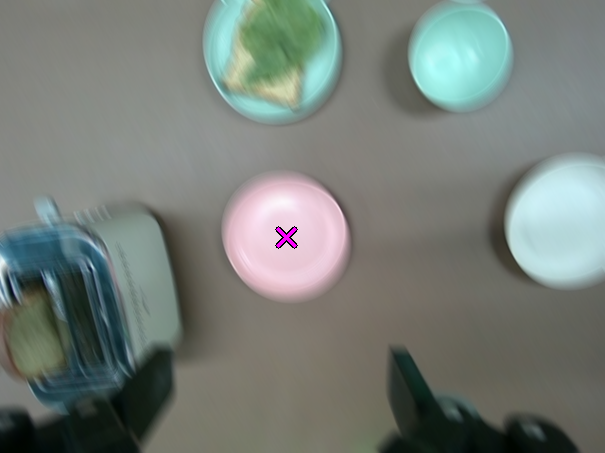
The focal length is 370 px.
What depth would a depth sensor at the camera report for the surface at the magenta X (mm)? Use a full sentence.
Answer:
In camera coordinates, the surface at the magenta X has a depth of 605 millimetres.
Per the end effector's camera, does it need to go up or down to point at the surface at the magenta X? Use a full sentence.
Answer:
For pointing at the surface at the magenta X, the required shift in the wrist image is up.
